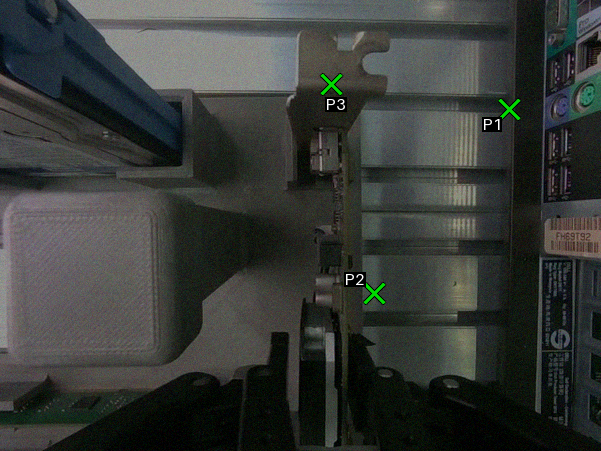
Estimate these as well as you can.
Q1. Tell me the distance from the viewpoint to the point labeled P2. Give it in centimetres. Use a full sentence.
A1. The photo places the point labeled P2 at a depth of 20.5cm.

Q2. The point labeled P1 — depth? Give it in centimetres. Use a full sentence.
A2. The distance between the lens and the point labeled P1 is 19.4cm.

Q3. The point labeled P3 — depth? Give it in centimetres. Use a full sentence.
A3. The photo places the point labeled P3 at a depth of 7.7cm.

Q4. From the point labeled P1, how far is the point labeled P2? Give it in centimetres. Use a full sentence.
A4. The estimated distance from the point labeled P2 to the point labeled P1 is 12.2cm.

